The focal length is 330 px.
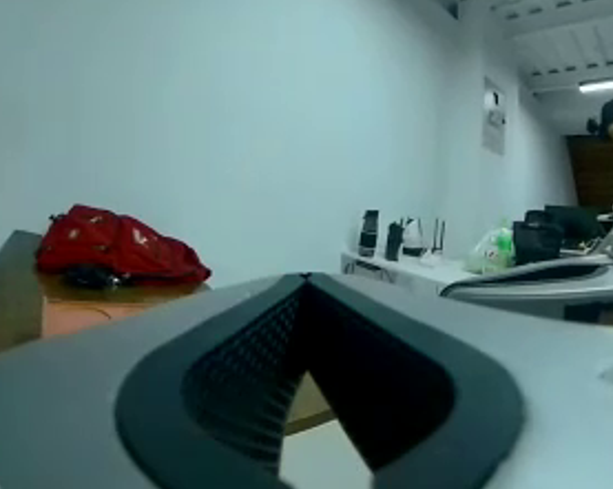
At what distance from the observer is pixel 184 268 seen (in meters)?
1.02

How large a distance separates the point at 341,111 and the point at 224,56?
0.71m

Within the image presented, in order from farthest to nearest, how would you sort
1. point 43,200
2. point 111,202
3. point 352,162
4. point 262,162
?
point 352,162 > point 262,162 > point 111,202 > point 43,200

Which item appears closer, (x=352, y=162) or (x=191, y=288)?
(x=191, y=288)

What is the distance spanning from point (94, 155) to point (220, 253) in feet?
2.11

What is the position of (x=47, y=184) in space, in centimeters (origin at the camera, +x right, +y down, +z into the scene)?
(-88.7, -14.3, 97.0)

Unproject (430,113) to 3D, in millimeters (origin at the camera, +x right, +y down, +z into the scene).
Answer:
(900, -879, 2174)

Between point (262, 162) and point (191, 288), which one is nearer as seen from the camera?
point (191, 288)

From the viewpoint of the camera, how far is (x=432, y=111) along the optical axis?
86.27 inches

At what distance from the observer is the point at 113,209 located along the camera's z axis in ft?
3.71

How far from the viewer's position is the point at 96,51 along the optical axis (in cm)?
91.8

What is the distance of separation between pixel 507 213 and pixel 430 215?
3.267 ft

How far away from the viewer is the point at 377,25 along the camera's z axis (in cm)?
169.5

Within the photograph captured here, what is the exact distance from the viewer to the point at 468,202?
2.34 metres

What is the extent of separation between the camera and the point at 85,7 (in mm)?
834

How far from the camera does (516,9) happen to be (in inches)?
85.83

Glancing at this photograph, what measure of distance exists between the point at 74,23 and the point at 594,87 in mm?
4295

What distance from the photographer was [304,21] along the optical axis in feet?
4.55

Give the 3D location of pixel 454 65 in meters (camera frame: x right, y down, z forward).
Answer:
(1.234, -1.358, 2.291)

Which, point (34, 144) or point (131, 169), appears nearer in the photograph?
point (34, 144)

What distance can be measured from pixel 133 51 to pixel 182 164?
0.48 meters

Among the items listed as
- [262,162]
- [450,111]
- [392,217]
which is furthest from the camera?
[450,111]

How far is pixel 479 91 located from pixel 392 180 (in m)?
1.08
